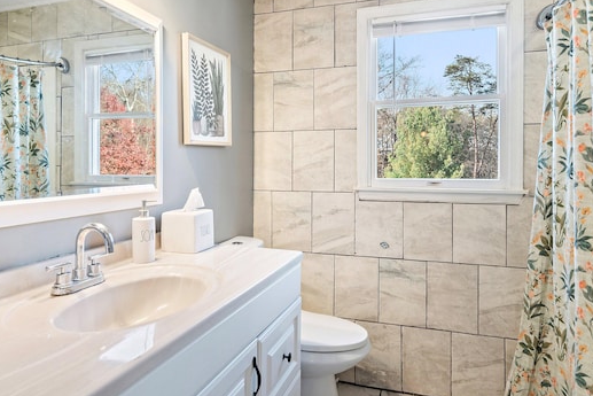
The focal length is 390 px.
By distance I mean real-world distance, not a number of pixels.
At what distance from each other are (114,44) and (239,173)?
101 cm

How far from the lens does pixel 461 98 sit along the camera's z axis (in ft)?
6.74

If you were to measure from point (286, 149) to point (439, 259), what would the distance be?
1.07 metres

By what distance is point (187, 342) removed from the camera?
33.7 inches

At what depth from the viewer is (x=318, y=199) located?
7.47ft

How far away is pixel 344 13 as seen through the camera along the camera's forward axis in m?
2.16

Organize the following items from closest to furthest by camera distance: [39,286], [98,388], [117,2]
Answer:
[98,388]
[39,286]
[117,2]

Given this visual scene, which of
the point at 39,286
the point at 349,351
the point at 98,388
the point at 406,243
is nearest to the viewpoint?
the point at 98,388

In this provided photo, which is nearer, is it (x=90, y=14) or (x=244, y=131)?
(x=90, y=14)

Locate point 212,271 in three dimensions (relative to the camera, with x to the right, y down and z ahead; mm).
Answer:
(-275, 240, 1287)

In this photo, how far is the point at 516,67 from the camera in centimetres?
190

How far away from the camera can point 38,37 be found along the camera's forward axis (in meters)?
1.10

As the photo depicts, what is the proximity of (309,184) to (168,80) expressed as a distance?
99 centimetres

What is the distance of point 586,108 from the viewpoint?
4.38 feet

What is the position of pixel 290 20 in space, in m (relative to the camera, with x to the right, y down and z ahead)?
(-0.03, -1.06, 2.27)

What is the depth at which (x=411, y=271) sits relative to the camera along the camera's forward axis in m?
2.12

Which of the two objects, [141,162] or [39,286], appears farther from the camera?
[141,162]

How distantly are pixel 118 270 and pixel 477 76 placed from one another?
1946mm

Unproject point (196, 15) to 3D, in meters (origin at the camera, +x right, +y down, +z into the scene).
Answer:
(-0.47, -0.86, 1.80)

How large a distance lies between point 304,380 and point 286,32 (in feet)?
6.22

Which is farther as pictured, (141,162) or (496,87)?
(496,87)

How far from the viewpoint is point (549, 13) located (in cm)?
176

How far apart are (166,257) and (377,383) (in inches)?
57.0
